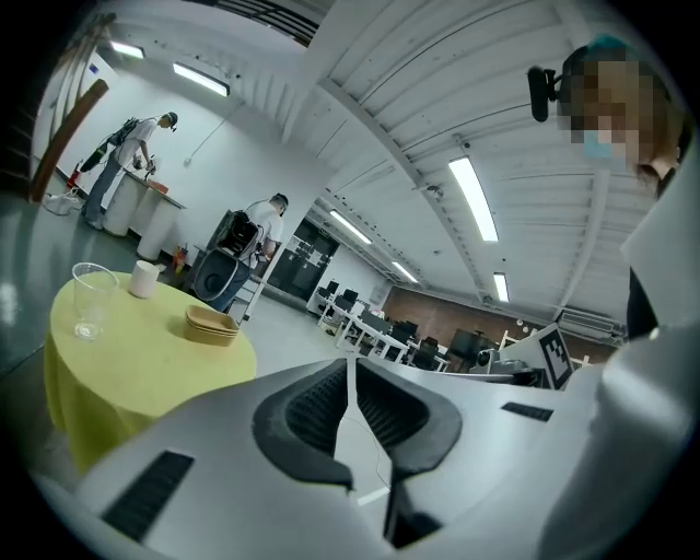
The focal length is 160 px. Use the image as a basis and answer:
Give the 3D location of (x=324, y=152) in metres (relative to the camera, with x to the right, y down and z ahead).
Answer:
(-0.384, -1.985, 2.148)

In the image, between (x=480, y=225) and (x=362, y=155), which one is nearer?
(x=480, y=225)

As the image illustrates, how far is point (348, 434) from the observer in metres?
1.182

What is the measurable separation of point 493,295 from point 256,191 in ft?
18.135

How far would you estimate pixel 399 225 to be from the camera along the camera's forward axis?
3178 millimetres

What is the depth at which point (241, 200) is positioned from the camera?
1850 mm

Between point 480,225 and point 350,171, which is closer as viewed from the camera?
point 480,225

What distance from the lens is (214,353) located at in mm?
344

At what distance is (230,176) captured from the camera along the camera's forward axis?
1702 millimetres

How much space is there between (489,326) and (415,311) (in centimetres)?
219.9

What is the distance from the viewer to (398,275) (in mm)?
4685

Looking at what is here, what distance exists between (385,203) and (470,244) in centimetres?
165.4

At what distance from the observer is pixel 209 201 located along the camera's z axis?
1.629 meters

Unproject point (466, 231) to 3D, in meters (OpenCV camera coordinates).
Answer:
(1.851, -0.803, 2.250)

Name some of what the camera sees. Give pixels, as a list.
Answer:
- container [211,325]
- clear glass [92,300]

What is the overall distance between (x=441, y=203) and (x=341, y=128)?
1.659m

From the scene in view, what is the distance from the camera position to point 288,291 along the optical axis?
4.307 metres

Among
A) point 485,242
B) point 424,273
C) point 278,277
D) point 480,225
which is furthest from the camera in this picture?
point 424,273
